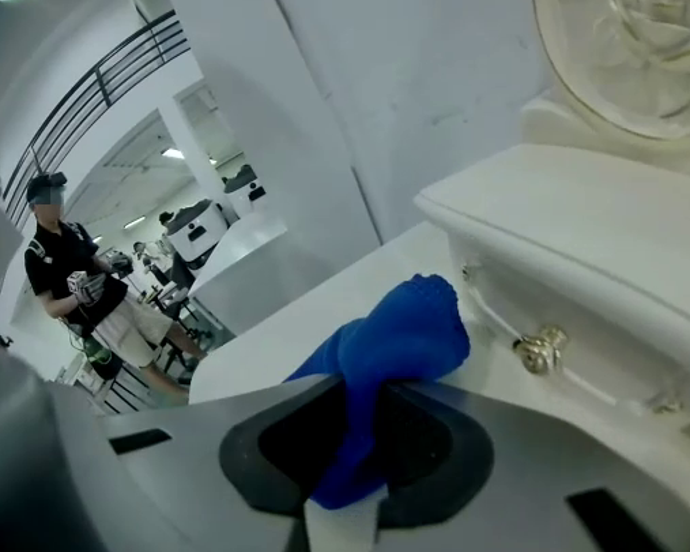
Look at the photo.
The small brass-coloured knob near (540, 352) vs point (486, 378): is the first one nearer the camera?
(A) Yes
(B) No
A
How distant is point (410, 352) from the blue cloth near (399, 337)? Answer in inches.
0.4 in.
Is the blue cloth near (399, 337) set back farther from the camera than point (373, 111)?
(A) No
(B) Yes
A
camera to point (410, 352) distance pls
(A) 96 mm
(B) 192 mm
A
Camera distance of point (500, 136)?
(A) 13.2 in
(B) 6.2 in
B
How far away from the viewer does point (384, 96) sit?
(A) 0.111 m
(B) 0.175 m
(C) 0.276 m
C
